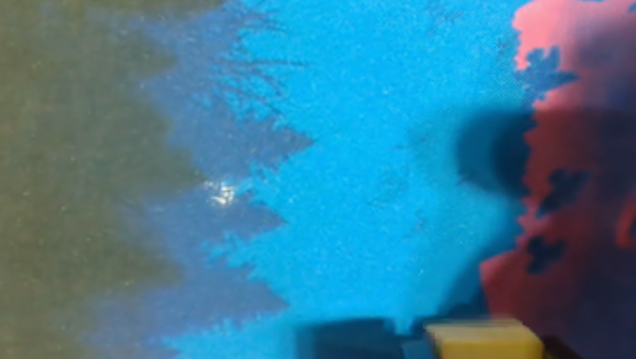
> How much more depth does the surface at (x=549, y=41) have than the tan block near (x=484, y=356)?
The surface at (x=549, y=41) sits 7.2 centimeters further back.
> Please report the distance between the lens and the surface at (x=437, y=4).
The depth is 23.9 centimeters.
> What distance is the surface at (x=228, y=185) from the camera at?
Around 23.9 centimeters.
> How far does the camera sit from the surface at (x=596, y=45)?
Looks like 23.7 centimeters.
